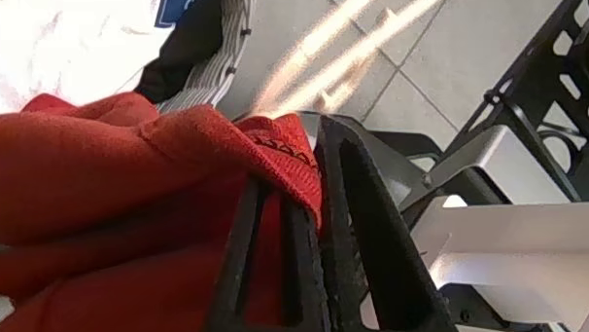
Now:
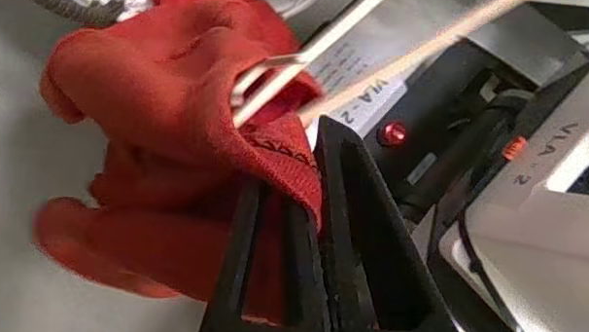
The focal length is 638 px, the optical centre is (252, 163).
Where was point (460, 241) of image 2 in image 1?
out of view
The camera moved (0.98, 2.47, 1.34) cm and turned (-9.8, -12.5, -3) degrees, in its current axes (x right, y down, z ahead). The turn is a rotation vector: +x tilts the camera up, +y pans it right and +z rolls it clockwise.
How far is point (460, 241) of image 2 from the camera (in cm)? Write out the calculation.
In image 1: out of view, so can't triangulate
Depth ≈ 45.5 cm
